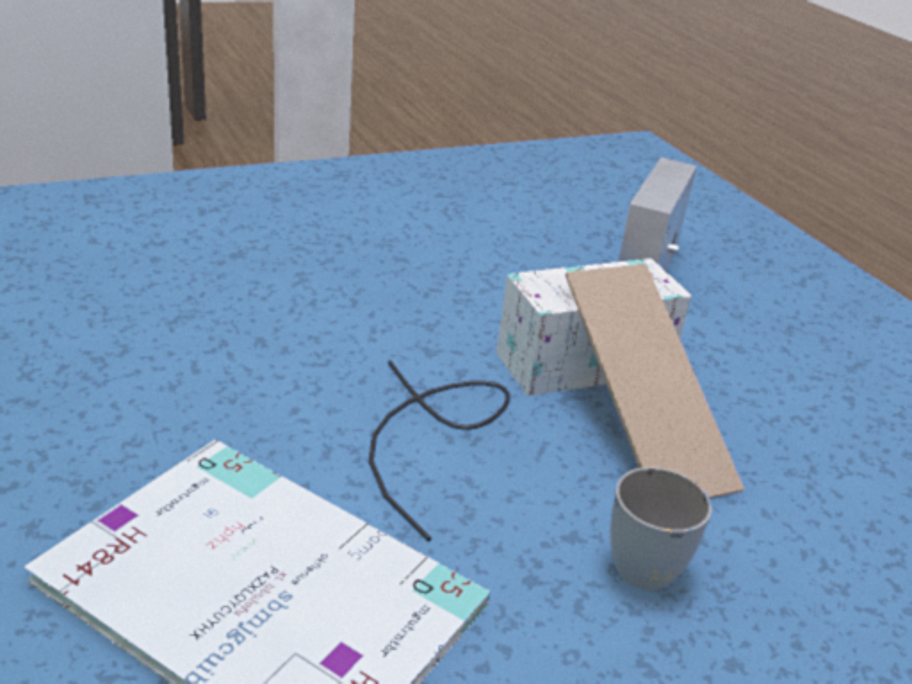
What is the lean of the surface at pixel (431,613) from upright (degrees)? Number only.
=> 90
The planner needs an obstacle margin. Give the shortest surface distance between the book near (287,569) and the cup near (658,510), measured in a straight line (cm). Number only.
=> 7
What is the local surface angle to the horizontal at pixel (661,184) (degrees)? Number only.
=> 0
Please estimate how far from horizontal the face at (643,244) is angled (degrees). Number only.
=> 90
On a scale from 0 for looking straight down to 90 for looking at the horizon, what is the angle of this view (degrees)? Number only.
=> 57
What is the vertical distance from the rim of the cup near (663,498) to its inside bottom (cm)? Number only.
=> 4
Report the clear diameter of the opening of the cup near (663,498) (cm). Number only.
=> 5
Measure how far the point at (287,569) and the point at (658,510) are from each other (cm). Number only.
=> 21
